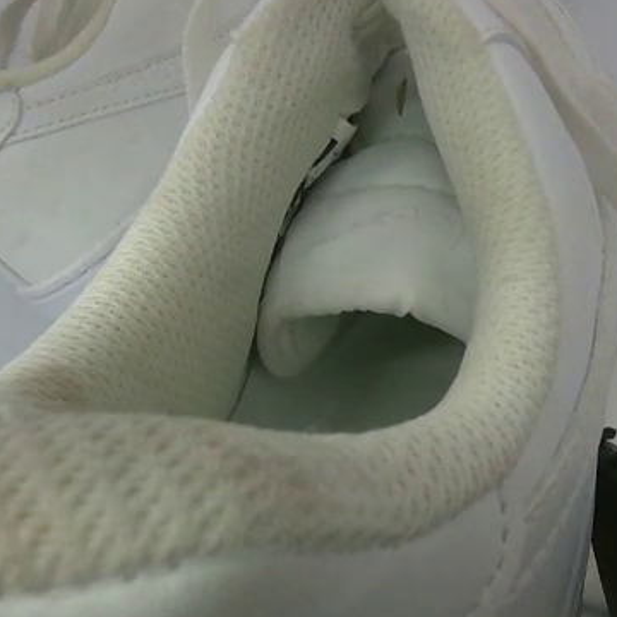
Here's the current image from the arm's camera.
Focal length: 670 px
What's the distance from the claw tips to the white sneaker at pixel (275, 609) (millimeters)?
The gap is 94 mm.
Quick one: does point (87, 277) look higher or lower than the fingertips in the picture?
In the picture, point (87, 277) appears higher than the fingertips.
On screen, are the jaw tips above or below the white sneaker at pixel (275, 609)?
The jaw tips appear above the white sneaker at pixel (275, 609) in the photo.
